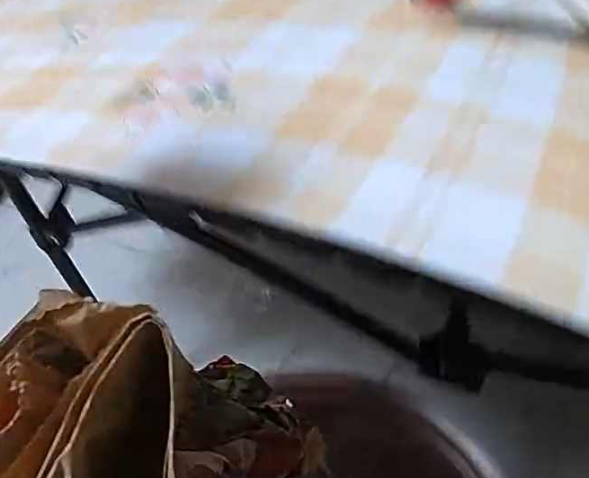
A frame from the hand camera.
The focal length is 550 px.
camera to the surface at [480, 468] distance pls
[cm] Digits only.
26.9

Camera-to-surface at [575, 431] range, in cm? Digits only.
59.1

Now find how far the surface at [91, 18] is from the surface at [468, 110]. [cm] Digits only.
31.2

Depth check: which is nearer the camera, the surface at [468, 110] or the surface at [6, 88]?
surface at [468, 110]

Looking at this photo, what's the depth of the surface at [481, 470], in cm? Digits only.
26.8

How far does the camera sit from the surface at [507, 392], in cm? Digits only.
64.5

